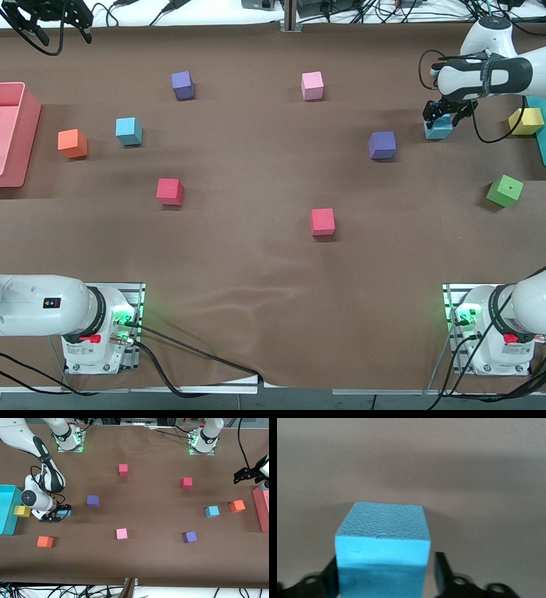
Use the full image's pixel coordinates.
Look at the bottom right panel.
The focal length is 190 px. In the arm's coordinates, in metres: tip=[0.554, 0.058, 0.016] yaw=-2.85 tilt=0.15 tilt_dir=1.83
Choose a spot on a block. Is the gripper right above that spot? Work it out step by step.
Block: pixel (381, 558)
Where the gripper would land: (392, 559)
Gap right in the image ≈ -0.005 m
Gap up in the image ≈ 0.026 m
Image right, in the arm's axes = (cos(yaw), sin(yaw)) = (cos(-2.85), sin(-2.85)) = (-0.958, -0.287)
Image up, in the arm's axes = (-sin(yaw), cos(yaw)) = (0.287, -0.958)
Move = gap right * image right + gap up * image up = -0.005 * (-0.958, -0.287) + 0.026 * (0.287, -0.958) = (0.012, -0.023) m
Target = tip + move = (0.554, 0.058) + (0.012, -0.023) = (0.566, 0.035) m
Distance to move = sqrt(0.012^2 + (-0.023)^2) = 0.026 m
Lined up (within 0.02 m)? 0.026 >= 0.02, so no
